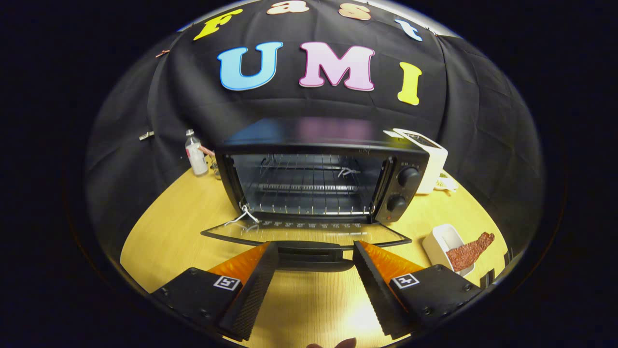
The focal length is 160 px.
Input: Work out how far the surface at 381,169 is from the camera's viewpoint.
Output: That's 0.235 metres.
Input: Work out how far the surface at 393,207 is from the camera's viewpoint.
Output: That's 0.248 metres.
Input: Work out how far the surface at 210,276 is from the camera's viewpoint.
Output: That's 0.060 metres.
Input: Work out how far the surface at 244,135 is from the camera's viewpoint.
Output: That's 0.248 metres.
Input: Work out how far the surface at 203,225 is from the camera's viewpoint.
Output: That's 0.283 metres.
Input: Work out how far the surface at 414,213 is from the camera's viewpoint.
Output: That's 0.325 metres.
